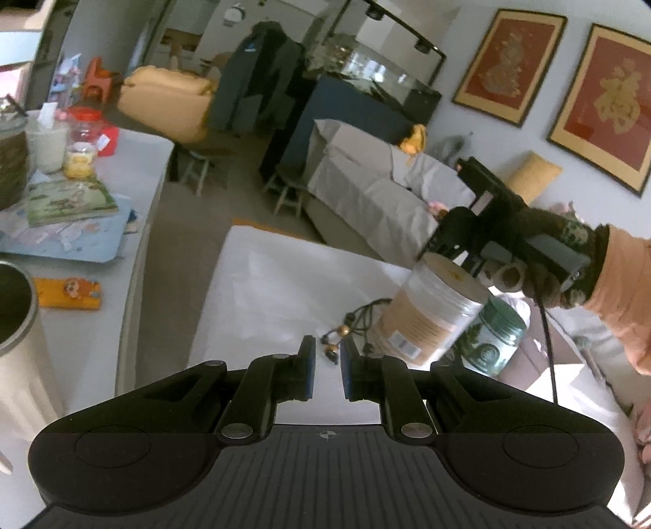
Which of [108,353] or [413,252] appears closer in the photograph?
[108,353]

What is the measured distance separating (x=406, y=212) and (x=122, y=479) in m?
1.287

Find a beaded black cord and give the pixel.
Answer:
(345, 330)

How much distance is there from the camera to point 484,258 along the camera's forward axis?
29.7 centimetres

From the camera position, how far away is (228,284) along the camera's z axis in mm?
266

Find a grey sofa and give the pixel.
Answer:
(386, 183)

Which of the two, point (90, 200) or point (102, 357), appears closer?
point (102, 357)

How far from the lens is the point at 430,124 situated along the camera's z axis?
2114 mm

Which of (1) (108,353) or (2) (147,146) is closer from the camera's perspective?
(1) (108,353)

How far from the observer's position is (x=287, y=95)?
5.616 ft

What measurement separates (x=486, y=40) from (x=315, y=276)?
2570 mm

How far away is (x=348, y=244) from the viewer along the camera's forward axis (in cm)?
140.6

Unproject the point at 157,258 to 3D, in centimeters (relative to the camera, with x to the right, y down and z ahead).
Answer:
(-61.8, -3.6, 99.5)

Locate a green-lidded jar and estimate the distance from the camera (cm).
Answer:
[494, 338], 29.2 cm

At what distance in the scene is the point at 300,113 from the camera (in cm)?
178.2

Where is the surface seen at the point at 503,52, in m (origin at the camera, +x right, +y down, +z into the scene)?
(1.299, -1.590, 1.534)

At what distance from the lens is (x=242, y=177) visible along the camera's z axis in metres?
1.985

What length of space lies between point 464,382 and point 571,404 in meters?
0.526

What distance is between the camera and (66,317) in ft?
0.811

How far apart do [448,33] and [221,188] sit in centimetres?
245.0

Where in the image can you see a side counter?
(144, 166)

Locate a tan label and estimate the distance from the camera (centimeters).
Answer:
(431, 313), 24.0 centimeters
